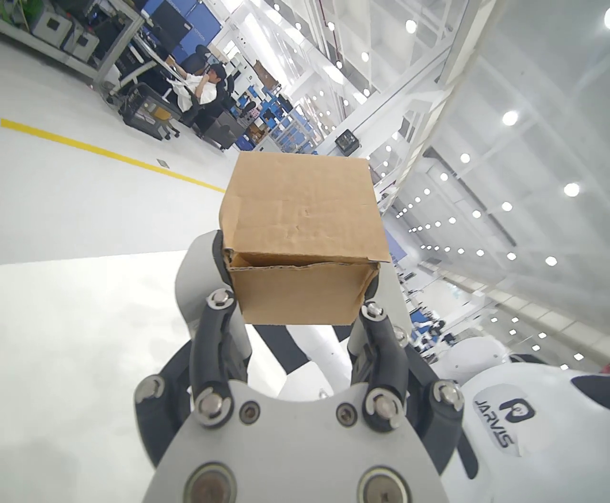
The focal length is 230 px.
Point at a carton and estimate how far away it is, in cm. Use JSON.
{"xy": [305, 210], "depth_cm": 11.2}
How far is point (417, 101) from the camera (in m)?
6.05
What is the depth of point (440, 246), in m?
8.30
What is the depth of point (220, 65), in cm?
280.2
